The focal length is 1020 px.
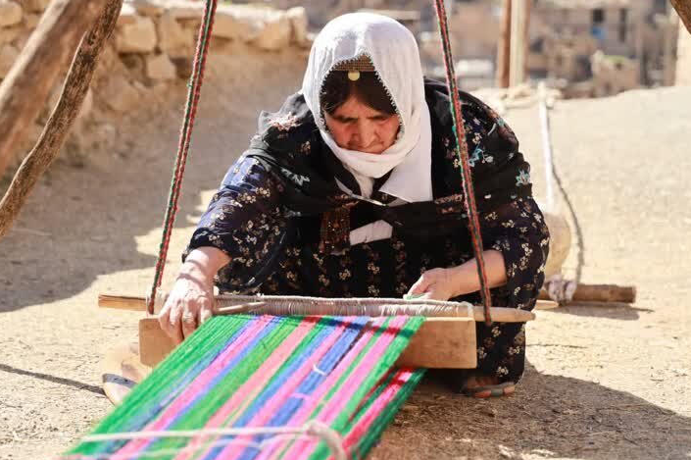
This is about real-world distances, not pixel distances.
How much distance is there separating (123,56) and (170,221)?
6.08 metres

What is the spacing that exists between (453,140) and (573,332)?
4.54ft

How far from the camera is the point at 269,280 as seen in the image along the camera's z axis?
3266mm

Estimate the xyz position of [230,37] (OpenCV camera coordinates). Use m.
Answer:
(-1.09, -1.82, 9.72)

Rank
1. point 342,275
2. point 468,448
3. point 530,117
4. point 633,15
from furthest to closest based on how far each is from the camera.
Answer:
1. point 633,15
2. point 530,117
3. point 342,275
4. point 468,448

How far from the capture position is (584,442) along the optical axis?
2.81m

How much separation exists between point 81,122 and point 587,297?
14.8 ft

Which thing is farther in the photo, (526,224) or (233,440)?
(526,224)

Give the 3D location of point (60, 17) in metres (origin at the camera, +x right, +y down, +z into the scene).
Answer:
(-0.56, -0.42, 2.01)

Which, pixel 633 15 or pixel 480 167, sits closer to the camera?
pixel 480 167

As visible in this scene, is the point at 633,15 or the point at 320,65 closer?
the point at 320,65

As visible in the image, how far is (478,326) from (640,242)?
3323 mm

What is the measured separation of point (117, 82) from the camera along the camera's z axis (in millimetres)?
8258

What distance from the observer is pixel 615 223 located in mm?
6484

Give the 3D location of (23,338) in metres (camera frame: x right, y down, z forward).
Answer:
(-1.21, 0.41, 3.85)

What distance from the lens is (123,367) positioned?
3.24 m

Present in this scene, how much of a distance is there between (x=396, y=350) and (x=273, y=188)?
0.86m

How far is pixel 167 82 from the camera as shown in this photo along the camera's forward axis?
8.86 meters

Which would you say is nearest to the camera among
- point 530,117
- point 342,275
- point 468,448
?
point 468,448

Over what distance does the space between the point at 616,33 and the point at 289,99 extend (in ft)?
79.3

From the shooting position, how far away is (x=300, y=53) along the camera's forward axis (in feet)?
34.6

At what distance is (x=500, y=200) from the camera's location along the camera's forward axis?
3095 mm

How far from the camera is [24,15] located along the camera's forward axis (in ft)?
23.3
